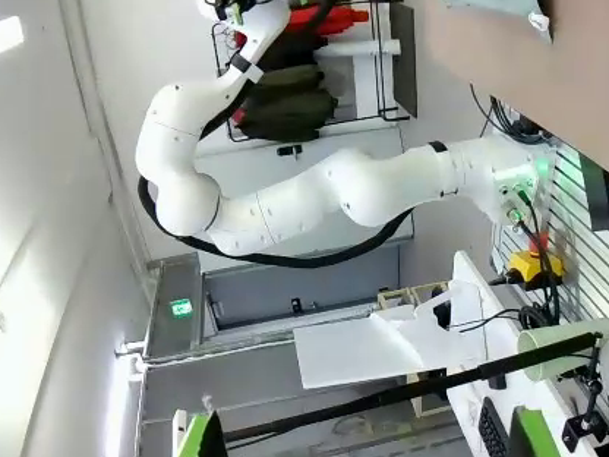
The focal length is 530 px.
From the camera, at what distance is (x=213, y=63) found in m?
4.22

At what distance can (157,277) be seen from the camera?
4.89 meters

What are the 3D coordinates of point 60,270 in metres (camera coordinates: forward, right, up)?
(3.208, -1.590, -0.237)

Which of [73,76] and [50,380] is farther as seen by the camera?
[73,76]

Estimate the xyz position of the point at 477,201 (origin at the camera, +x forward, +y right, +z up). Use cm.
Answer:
(99.8, 33.6, 5.7)

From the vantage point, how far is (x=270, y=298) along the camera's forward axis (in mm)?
5231

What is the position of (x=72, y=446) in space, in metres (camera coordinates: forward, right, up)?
(2.794, -1.424, -1.253)

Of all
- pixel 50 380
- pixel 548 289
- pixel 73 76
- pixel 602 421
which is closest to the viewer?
pixel 602 421

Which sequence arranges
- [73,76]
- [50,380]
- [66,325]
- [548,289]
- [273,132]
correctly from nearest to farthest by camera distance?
[548,289] < [50,380] < [66,325] < [73,76] < [273,132]

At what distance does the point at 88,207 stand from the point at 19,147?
988 mm

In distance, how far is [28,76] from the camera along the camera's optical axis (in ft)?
9.93

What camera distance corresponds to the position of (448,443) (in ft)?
9.36

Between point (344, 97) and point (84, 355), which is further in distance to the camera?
point (344, 97)

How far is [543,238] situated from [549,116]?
36.9 centimetres

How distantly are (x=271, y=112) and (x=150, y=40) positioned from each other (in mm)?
1190

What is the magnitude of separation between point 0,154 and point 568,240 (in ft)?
9.42

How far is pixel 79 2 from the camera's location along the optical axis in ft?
12.35

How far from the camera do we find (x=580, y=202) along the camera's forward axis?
823mm

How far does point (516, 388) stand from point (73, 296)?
3.01 meters

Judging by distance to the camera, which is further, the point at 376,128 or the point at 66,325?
the point at 376,128

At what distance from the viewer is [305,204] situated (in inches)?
38.11

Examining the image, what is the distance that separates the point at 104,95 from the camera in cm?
420.7

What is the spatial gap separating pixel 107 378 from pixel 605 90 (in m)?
3.64
